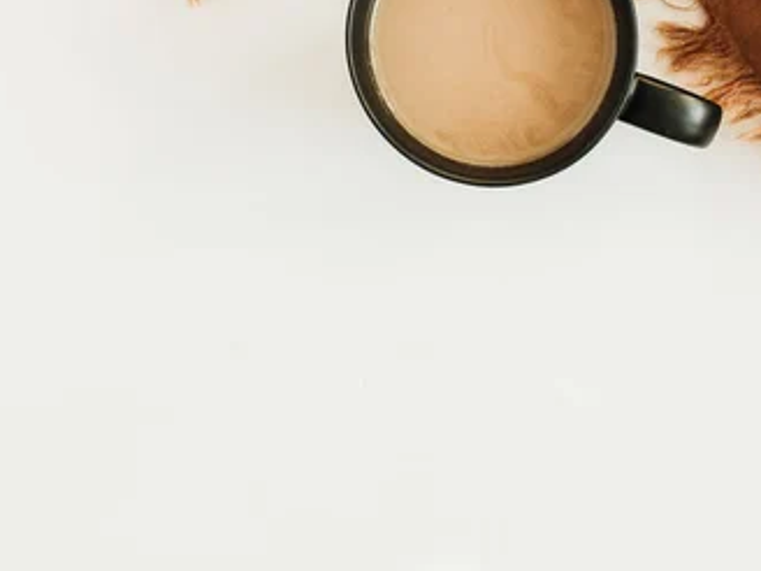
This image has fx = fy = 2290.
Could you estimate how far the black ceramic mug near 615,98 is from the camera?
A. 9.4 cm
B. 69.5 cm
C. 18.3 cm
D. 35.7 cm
B
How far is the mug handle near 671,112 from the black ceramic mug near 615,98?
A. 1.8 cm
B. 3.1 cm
A
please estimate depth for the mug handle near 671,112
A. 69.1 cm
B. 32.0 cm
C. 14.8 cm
A
